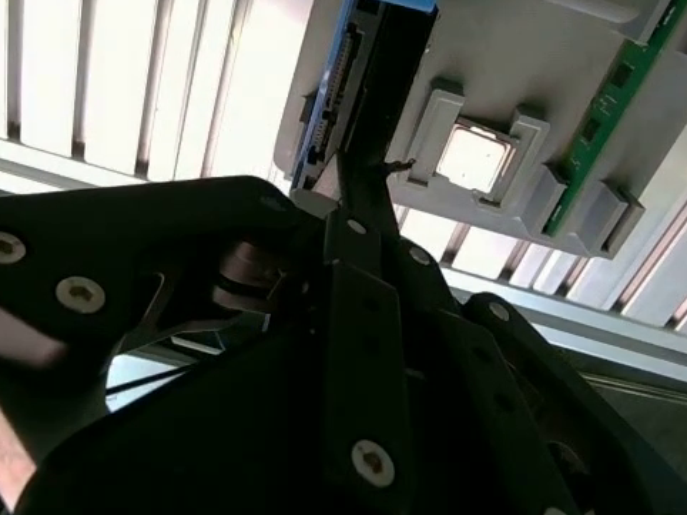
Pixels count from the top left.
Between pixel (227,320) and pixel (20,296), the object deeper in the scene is pixel (227,320).
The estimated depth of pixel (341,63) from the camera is 14.9 centimetres.
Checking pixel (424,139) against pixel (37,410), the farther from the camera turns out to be pixel (424,139).
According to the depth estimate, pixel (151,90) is 30.9 centimetres from the camera.
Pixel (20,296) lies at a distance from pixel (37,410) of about 1.4 centimetres.
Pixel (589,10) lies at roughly 15.0 centimetres from the camera.
